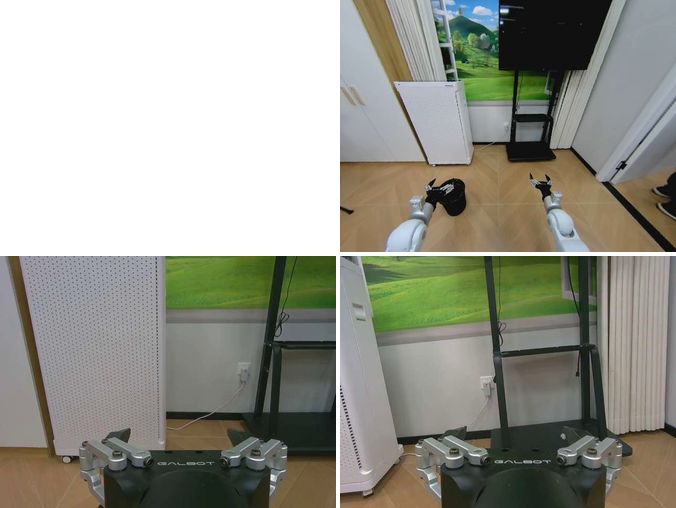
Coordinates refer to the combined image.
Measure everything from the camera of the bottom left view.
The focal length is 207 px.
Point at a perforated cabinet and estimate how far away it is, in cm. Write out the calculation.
Location: (94, 350)
Edge pixels: (39, 355), (165, 353)
Apparent span = √((165 - 39)² + (355 - 353)²) = 126 px
Actual span ≈ 55.6 cm
Depth = focal length · actual span / apparent span = 207 · 55.6 / 126 = 91.3 cm
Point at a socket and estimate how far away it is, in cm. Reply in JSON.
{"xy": [245, 370], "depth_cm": 139.7}
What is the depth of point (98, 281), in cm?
79.9
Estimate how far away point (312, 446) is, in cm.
108.8
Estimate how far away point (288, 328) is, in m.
1.327
